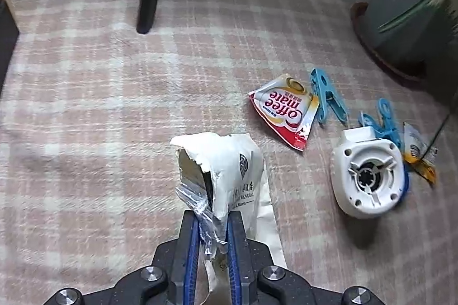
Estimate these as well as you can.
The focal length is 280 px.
If motion from the yellow wrapper's position to the Coffee-mate sachet located at x=284, y=111's position continued one more equal step, would it end up to the left or right of the Coffee-mate sachet located at x=284, y=111?
left
If an object at the centre and the yellow wrapper were listed from left to right, would the yellow wrapper be listed before or after the centre object?
after
